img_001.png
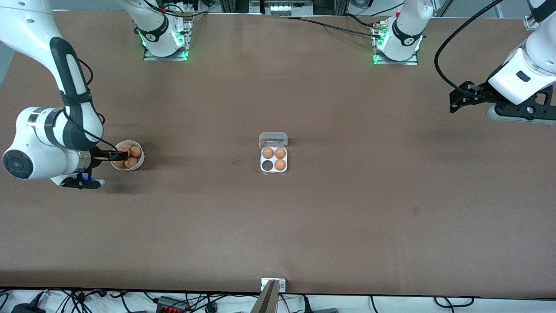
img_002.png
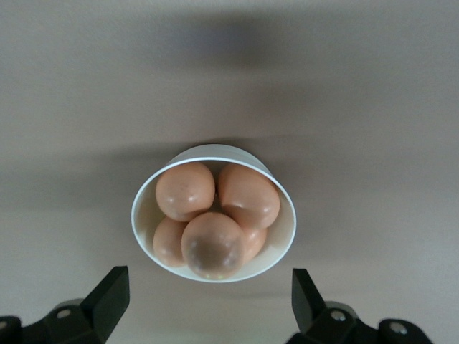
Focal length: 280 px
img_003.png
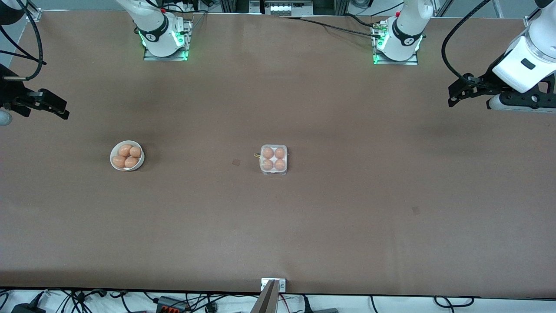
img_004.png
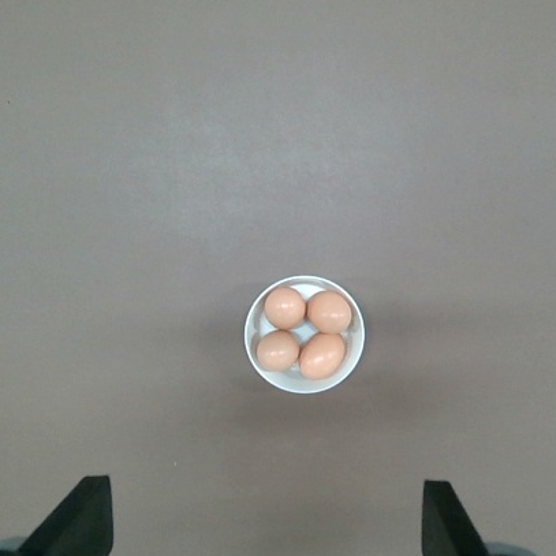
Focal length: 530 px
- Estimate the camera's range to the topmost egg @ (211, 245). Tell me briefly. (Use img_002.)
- Close to 17.6 centimetres.
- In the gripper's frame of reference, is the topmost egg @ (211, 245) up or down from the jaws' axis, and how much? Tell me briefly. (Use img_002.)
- Roughly 1.2 centimetres up.
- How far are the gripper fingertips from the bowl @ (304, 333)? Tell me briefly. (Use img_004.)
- About 38.1 centimetres straight-line.
